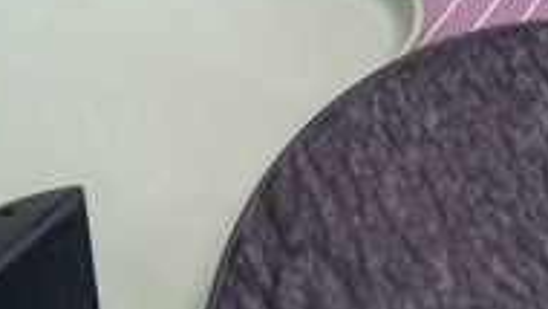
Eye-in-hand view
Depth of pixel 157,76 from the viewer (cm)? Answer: 23.0
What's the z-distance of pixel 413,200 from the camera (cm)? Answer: 17.2
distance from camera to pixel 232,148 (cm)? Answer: 20.8
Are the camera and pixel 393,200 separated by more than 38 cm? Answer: no
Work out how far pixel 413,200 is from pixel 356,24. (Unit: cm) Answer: 8.4
